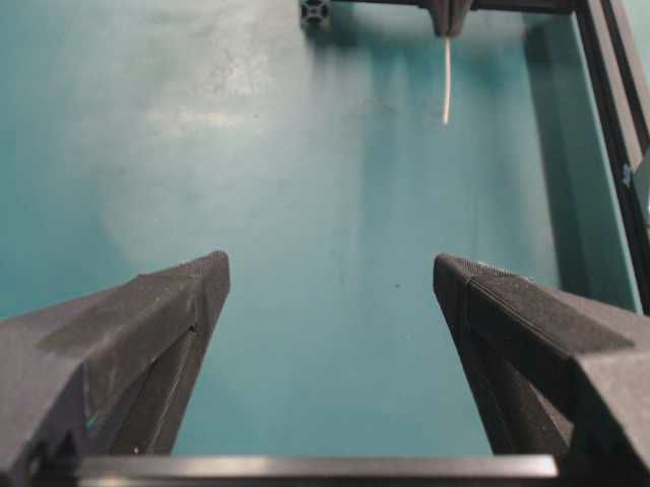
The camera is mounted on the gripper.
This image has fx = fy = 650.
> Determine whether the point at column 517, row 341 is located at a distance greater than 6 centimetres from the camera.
yes
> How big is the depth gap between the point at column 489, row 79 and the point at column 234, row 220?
Roughly 5.7 centimetres farther from the camera.
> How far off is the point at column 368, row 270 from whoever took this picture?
Approximately 30.2 centimetres.
